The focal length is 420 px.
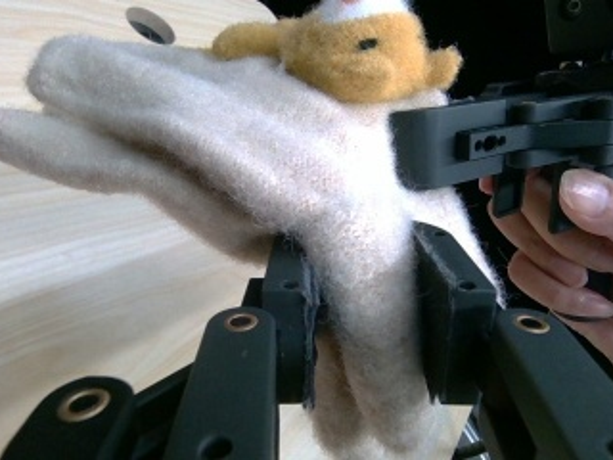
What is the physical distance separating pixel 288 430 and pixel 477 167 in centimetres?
24.0

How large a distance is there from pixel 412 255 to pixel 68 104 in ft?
0.282

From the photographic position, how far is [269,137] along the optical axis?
0.093m

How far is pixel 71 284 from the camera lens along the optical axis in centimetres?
25.5

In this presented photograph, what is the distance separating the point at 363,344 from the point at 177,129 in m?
0.060

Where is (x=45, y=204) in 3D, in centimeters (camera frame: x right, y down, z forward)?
(-16.6, -1.6, 27.0)

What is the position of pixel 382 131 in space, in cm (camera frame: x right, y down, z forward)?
(2.3, -2.9, 12.3)

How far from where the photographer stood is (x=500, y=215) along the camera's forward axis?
0.604ft

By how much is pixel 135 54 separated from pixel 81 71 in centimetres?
1.3

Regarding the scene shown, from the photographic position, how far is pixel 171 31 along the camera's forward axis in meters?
0.439

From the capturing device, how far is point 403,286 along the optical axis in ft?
0.293

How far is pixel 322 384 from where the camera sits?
0.311 feet

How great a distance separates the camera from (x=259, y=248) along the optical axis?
0.103 metres

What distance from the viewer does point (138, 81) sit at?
0.311 feet

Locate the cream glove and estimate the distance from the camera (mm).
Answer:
[282, 181], 90 mm

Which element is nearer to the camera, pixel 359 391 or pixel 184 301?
pixel 359 391

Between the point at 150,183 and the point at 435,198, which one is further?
the point at 435,198

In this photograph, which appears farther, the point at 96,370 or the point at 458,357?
the point at 96,370
